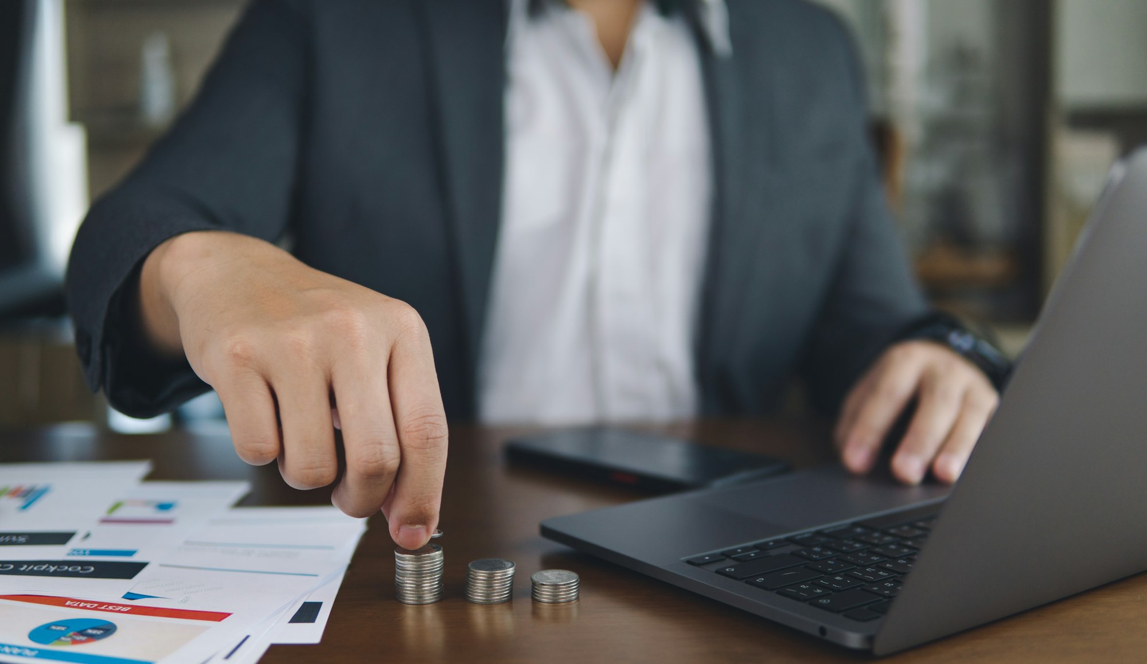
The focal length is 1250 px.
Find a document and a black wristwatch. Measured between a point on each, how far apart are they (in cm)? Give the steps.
Document: at (147, 520), depth ≈ 63.5 cm
Black wristwatch: at (960, 344), depth ≈ 81.6 cm
Offset across the image ≈ 47.6 cm
Depth offset = 81.6 - 63.5 = 18.1 cm
Straight-line distance = √(offset across the image² + depth offset²) = √(47.6² + 18.1²) = 50.9 cm
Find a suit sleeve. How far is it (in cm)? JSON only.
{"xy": [858, 269], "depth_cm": 115.8}
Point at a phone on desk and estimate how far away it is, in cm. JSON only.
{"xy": [639, 459], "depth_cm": 75.6}
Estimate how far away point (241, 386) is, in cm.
52.0
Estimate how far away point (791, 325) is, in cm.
115.8
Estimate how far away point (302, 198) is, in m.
1.081
